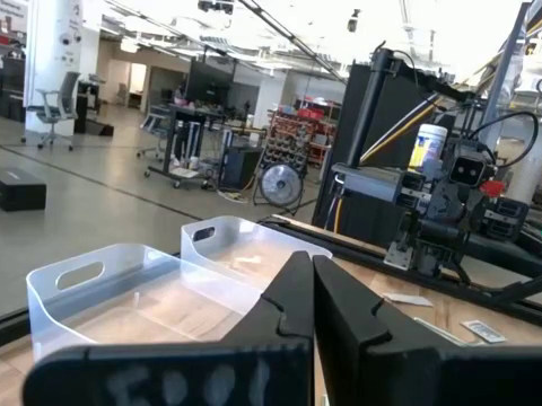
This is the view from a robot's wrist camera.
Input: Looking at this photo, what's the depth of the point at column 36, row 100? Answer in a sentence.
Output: Relative to the camera, the point at column 36, row 100 sits at a depth of 3.86 m.
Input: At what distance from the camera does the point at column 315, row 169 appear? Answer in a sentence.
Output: From where the picture was taken, the point at column 315, row 169 is about 4.24 m away.
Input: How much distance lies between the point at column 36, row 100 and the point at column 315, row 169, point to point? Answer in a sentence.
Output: The direct distance between the point at column 36, row 100 and the point at column 315, row 169 works out to 3.06 m.
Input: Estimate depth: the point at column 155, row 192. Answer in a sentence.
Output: In camera coordinates, the point at column 155, row 192 has a depth of 3.24 m.
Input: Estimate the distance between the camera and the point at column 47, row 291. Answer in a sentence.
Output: The point at column 47, row 291 is at a depth of 0.35 m.
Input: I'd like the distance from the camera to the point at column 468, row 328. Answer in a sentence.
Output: The z-distance from the camera to the point at column 468, row 328 is 0.52 m.
